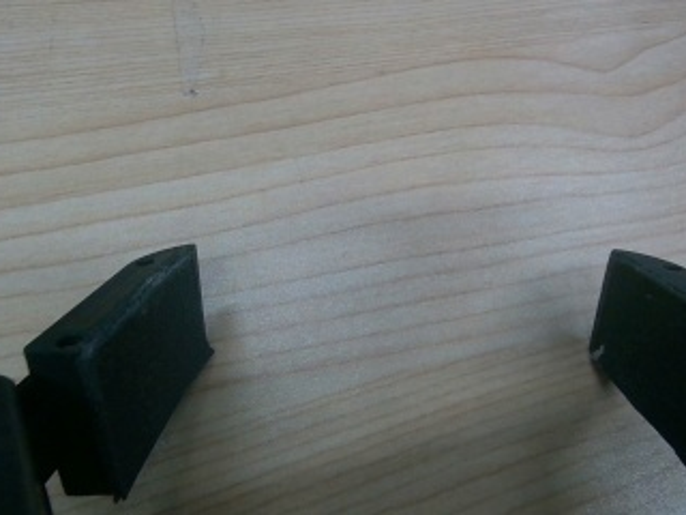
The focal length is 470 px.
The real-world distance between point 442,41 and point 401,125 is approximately 1.4 inches.
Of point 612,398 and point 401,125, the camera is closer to point 612,398.
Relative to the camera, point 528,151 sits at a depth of 4.8 inches.
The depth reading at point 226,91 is 5.3 inches.
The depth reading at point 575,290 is 4.2 inches.
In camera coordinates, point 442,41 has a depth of 5.6 inches.
